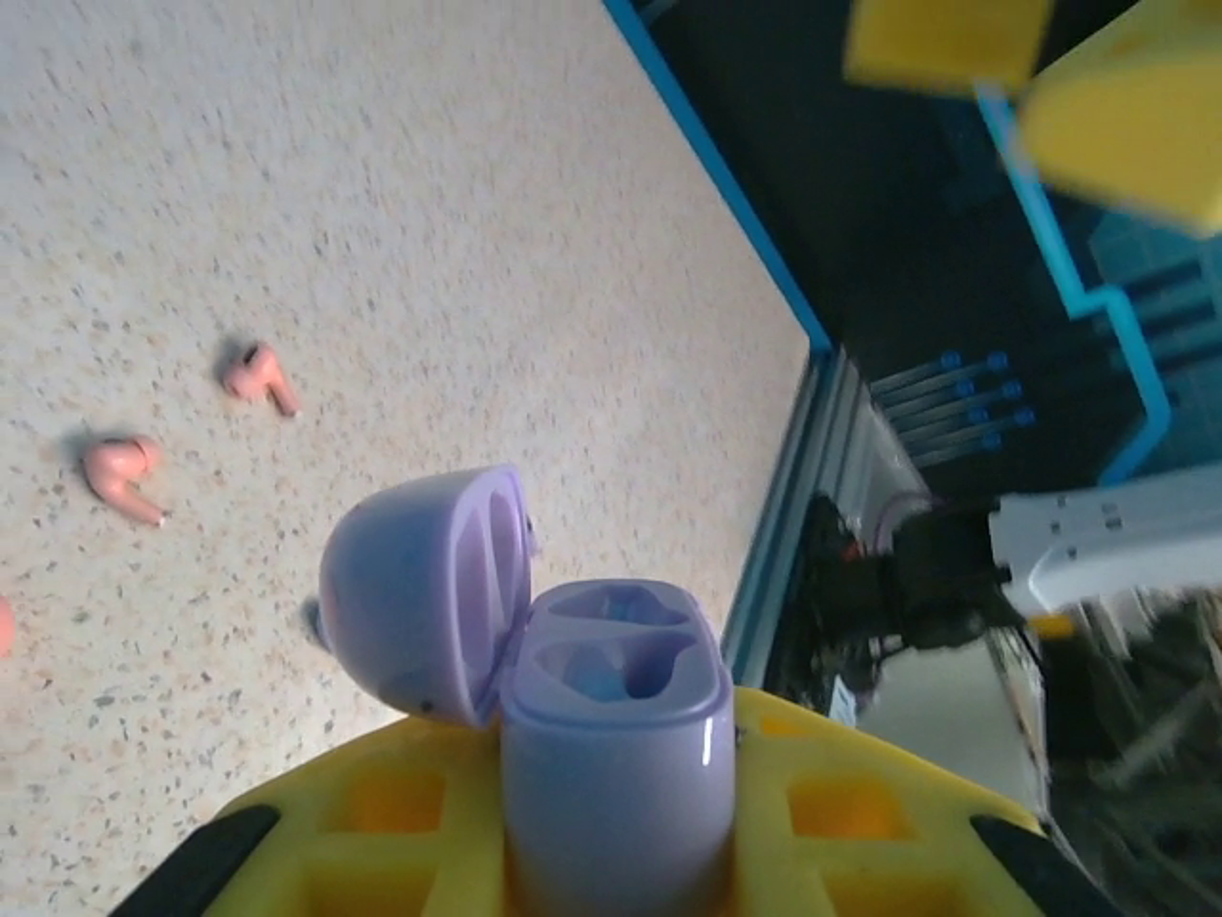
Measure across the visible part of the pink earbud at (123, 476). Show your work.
Actual span ~ 2.5 cm
Edges: (121, 439), (126, 515)
Span in the image = sqrt((126 - 121)**2 + (515 - 439)**2) = 76 px
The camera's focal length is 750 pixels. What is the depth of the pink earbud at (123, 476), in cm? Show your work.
Depth = focal length * actual span / span in the image = 750 * 2.5 / 76 = 24.7 cm
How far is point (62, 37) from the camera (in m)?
0.27
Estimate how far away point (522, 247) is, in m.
0.43
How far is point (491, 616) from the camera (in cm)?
7.0
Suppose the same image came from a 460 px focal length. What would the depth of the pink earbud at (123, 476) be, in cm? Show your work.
Depth = focal length * actual span / span in the image = 460 * 2.5 / 76 = 15.1 cm
